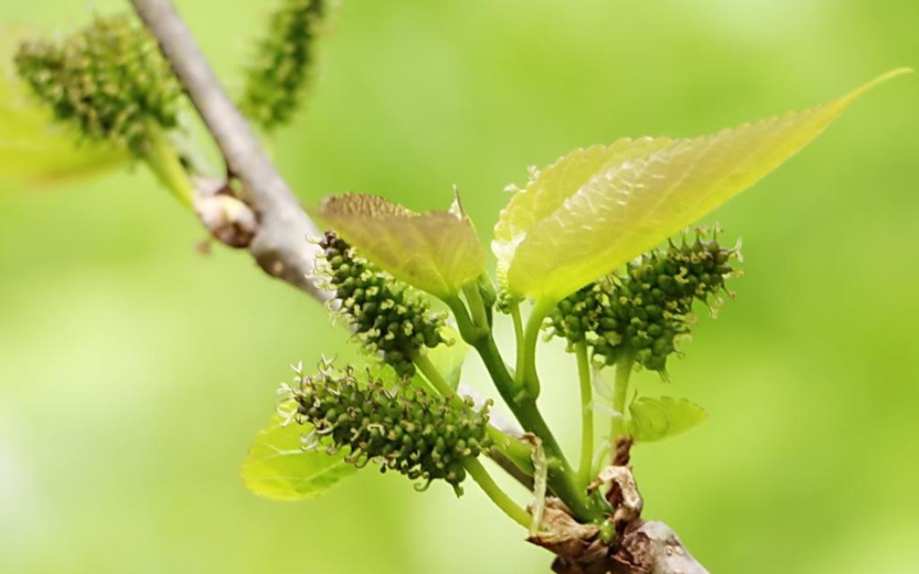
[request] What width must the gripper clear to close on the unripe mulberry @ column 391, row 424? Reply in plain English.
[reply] About 8mm, judging by the image.
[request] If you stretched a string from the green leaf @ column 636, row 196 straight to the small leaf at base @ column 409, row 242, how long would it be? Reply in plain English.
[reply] It comes to 20mm.
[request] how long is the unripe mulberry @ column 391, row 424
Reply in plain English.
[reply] Maybe 18mm.
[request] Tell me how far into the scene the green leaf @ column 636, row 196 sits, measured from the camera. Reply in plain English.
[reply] 131mm, roughly.
